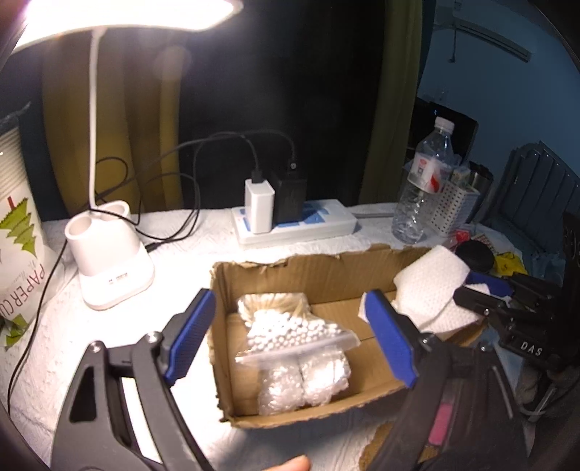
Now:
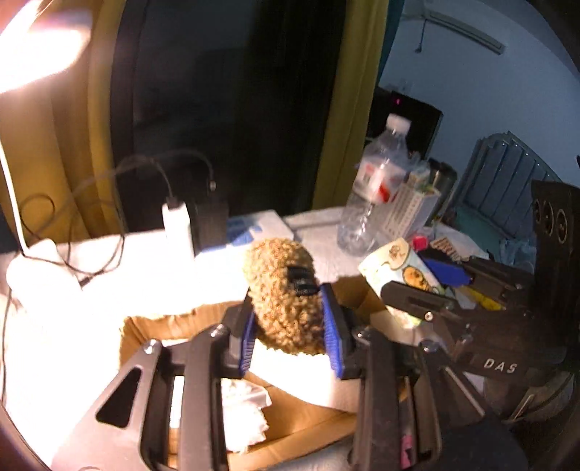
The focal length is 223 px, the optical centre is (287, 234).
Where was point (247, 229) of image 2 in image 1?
[316, 211]
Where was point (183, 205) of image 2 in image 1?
[265, 180]
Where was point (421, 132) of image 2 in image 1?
[459, 138]
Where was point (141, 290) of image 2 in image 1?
[215, 257]
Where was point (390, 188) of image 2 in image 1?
[439, 180]
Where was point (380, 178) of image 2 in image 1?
[431, 170]
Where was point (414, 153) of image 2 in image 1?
[456, 155]
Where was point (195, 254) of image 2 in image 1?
[271, 228]
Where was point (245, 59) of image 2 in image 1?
[297, 65]
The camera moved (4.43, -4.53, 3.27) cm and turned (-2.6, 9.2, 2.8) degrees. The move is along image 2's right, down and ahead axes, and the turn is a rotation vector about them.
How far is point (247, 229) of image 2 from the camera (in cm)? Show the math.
Match in image 1: (316, 211)
Lens distortion: small
Corrected for the turn = (316, 211) rotated by (2.6, -9.2, -2.8) degrees = (279, 200)
Shift in x = 279 - 247 = 32 px
Pixels from centre = 279 - 287 = -8 px
Depth = (focal length · move right - pixels from centre · move ahead) / shift = (223 · 4.43 - (-8) · 3.27) / 32 = (987.89 - (-26.16)) / 32 = 1014.05 / 32 = 31.7 cm
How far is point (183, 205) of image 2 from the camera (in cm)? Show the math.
Match in image 1: (265, 180)
Lens distortion: too large to triangulate
Depth by eye ≈ 23.4 cm
